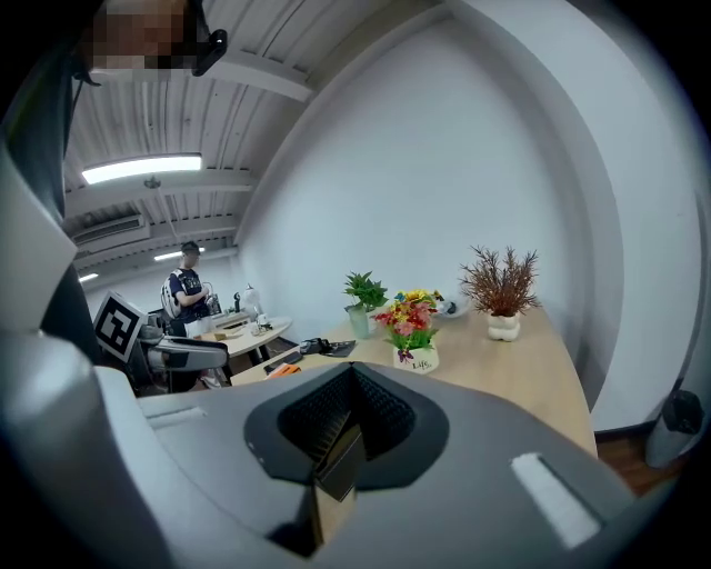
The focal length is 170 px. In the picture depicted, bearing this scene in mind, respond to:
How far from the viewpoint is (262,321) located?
126.1cm

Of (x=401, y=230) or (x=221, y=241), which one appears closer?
(x=401, y=230)

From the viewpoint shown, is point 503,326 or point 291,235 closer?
point 503,326

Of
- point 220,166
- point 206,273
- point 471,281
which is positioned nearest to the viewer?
point 471,281

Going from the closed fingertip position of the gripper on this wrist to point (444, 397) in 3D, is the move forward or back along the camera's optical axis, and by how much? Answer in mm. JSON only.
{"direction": "back", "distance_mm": 42}

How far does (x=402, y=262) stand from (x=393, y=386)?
971mm

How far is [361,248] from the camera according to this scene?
1175 millimetres

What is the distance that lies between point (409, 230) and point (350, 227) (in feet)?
1.490

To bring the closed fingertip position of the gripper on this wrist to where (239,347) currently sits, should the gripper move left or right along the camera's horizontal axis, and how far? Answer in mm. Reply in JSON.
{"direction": "left", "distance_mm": 755}

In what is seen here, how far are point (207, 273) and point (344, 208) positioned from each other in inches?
169.58

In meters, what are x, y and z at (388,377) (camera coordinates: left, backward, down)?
(-0.018, -0.087, 0.055)

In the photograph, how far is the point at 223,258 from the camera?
145.49 inches

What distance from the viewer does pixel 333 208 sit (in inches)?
49.60

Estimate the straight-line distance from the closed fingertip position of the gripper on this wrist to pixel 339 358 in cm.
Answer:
55.1

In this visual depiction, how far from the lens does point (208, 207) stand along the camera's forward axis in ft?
8.163

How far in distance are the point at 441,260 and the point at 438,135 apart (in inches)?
27.01

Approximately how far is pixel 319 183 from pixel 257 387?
154.2cm

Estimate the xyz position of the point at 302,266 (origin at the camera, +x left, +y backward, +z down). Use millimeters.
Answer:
(568, -1721, -156)

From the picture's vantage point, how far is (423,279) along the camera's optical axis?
3.065ft

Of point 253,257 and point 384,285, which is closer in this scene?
point 384,285

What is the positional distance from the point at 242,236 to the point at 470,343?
3881mm

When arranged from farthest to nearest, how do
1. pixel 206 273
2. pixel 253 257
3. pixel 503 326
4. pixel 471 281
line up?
pixel 206 273 > pixel 253 257 > pixel 471 281 > pixel 503 326

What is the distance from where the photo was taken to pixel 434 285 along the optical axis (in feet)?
2.955

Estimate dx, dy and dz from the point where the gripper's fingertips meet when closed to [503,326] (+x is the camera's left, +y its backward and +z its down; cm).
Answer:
(-43.3, -27.9, 7.8)

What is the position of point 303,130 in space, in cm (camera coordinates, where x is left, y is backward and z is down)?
(51.4, -127.4, -146.9)

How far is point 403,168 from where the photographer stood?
0.844 metres

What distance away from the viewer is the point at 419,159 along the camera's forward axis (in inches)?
30.50
